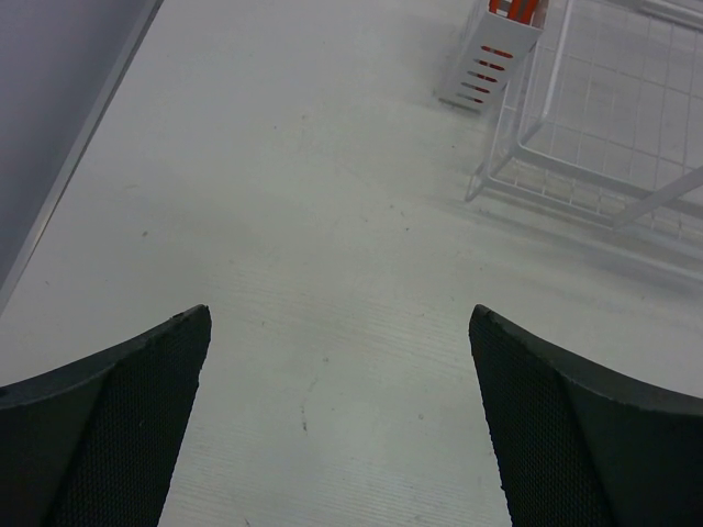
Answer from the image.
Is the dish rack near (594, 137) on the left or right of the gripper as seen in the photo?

right

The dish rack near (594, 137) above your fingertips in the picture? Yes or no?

yes

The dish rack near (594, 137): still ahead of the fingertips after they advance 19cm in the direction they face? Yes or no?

yes

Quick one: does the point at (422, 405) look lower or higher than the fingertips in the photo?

lower

